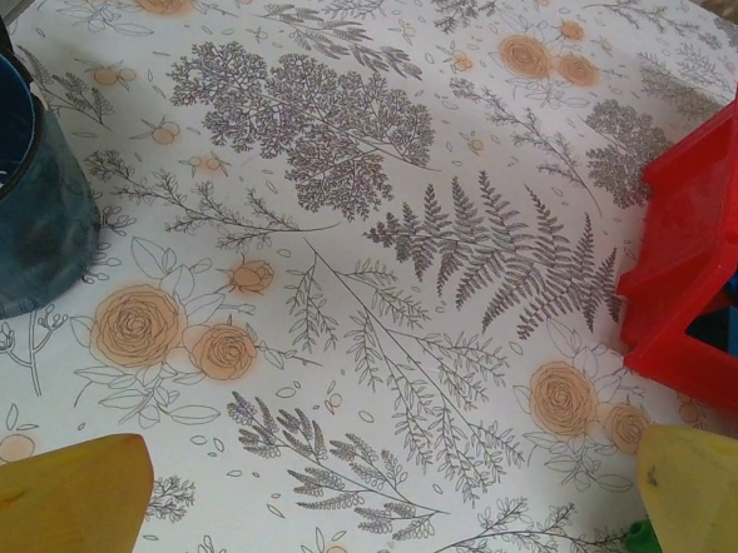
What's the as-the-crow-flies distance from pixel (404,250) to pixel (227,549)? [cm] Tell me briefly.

It comes to 16.4 cm.

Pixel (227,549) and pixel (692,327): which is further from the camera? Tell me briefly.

I'd go with pixel (692,327).

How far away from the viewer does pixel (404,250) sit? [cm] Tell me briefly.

27.0 cm from the camera.

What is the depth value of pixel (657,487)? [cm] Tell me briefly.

Around 8.6 cm.

